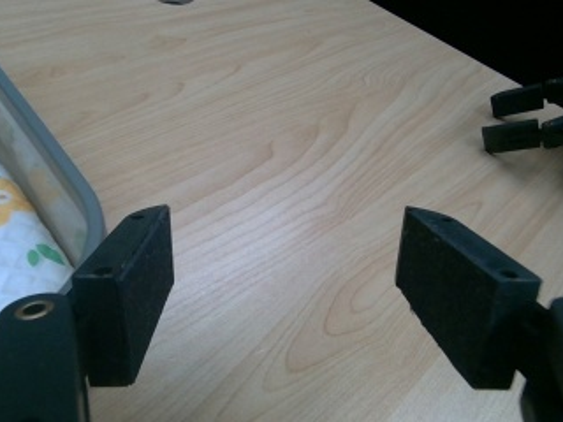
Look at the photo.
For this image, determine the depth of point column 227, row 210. ~23.9 centimeters
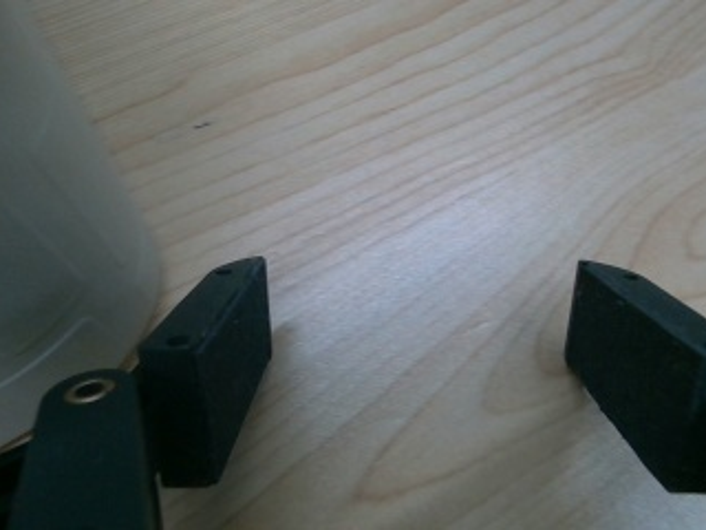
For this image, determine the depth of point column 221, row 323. ~7.1 centimeters
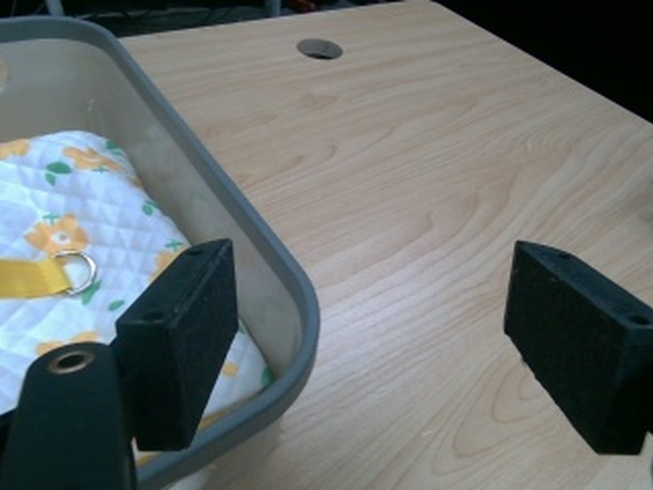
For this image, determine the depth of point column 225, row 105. ~37.7 centimeters
